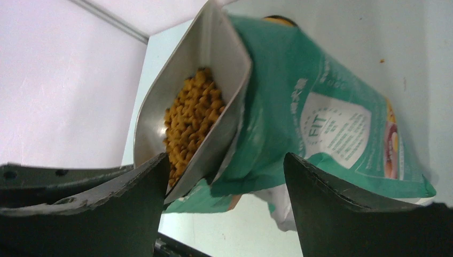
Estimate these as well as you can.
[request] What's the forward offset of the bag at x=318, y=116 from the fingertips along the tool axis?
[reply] 4.0 centimeters
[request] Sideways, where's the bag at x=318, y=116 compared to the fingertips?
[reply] right: 7.1 centimeters
